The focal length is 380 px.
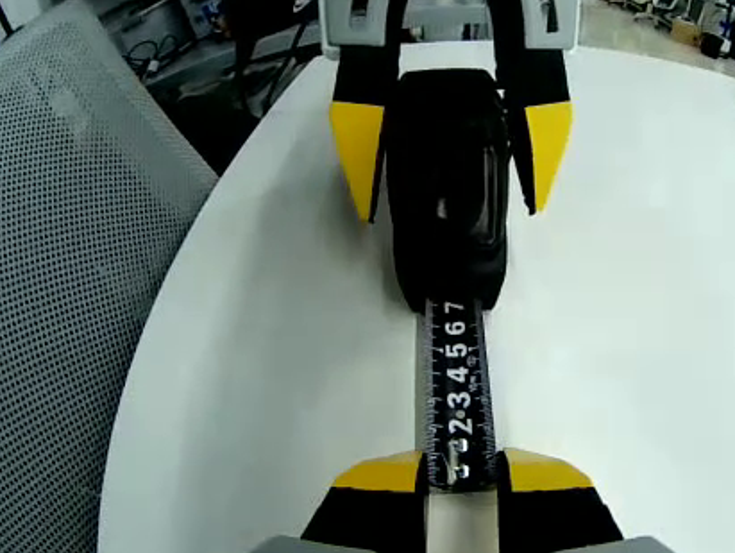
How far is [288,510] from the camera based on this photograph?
12.0cm

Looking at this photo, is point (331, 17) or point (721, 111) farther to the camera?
point (721, 111)

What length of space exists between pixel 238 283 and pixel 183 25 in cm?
140.7

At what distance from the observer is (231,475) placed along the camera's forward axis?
0.133 metres

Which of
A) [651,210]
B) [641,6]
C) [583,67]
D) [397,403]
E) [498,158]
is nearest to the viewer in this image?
[498,158]

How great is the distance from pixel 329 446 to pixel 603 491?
0.335 ft

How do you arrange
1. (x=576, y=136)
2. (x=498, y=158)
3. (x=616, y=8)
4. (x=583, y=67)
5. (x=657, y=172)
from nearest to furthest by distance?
1. (x=498, y=158)
2. (x=657, y=172)
3. (x=576, y=136)
4. (x=583, y=67)
5. (x=616, y=8)

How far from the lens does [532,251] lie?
6.80 inches

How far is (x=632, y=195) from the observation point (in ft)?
0.605

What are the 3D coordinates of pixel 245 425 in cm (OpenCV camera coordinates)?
(-5.4, 6.1, 14.6)

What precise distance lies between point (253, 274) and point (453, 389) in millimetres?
123

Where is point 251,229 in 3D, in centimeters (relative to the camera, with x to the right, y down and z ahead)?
(-7.2, -2.8, 22.5)

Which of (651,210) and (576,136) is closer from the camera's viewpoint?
(651,210)

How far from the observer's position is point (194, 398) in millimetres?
159

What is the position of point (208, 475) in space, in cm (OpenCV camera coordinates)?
(-7.1, 8.1, 13.4)

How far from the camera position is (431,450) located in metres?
0.118

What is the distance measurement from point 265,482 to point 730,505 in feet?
0.601

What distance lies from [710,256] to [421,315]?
165 millimetres

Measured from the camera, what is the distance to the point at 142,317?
0.744 ft

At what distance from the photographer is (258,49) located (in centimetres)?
86.2

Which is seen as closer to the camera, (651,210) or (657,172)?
(651,210)

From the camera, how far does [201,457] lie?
139 mm

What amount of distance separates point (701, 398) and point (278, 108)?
1.294ft
